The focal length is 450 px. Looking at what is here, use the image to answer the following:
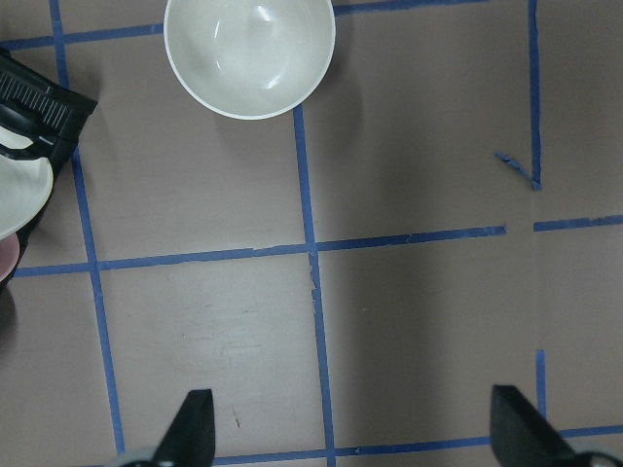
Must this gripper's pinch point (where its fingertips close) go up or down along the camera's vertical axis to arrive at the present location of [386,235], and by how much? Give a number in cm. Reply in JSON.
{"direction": "up", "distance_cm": 5.7}

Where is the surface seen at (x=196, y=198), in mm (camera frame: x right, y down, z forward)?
(-127, -39, 485)

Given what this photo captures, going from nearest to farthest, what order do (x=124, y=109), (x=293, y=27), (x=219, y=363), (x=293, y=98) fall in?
(x=293, y=98) → (x=293, y=27) → (x=124, y=109) → (x=219, y=363)

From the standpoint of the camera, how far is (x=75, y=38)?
1.532ft

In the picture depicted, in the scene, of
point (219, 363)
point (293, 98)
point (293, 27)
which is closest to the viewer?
point (293, 98)

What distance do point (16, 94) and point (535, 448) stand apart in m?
0.52

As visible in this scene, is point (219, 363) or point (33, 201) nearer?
point (33, 201)

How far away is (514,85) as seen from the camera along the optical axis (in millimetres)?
464

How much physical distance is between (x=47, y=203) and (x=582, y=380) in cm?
61.8

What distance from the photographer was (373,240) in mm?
487

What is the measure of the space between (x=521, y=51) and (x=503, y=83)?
0.04 metres

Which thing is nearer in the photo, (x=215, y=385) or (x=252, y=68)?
(x=252, y=68)

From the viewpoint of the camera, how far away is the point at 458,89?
0.47 meters

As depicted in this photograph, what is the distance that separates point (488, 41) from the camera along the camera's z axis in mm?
459

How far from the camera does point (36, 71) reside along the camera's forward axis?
47.0cm

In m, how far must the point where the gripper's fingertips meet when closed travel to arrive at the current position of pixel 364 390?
0.37

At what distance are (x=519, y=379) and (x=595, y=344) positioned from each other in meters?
0.09

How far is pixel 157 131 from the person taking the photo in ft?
1.57

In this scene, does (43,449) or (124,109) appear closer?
(124,109)

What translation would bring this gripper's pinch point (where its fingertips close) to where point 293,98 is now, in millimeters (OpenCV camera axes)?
(-31, -184, 257)

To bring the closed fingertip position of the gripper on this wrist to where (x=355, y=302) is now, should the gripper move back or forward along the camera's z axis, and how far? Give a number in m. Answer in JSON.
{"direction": "forward", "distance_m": 0.336}

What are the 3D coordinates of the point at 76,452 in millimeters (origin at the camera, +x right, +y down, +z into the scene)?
(-277, 254, 524)

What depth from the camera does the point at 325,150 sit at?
1.563 ft

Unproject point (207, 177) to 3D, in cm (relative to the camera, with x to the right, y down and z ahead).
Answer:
(-11.4, -6.2, 48.2)

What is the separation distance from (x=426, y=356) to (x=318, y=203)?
0.21m

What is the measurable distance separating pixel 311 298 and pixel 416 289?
115 mm

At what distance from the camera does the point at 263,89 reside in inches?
17.97
